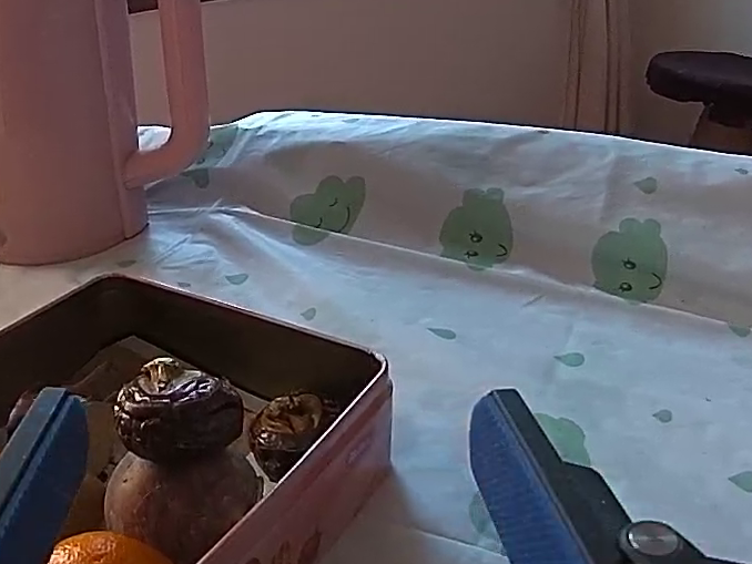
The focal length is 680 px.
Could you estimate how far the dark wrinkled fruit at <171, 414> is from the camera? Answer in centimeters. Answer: 18.4 cm.
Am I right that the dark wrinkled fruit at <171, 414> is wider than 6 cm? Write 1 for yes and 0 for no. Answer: 0
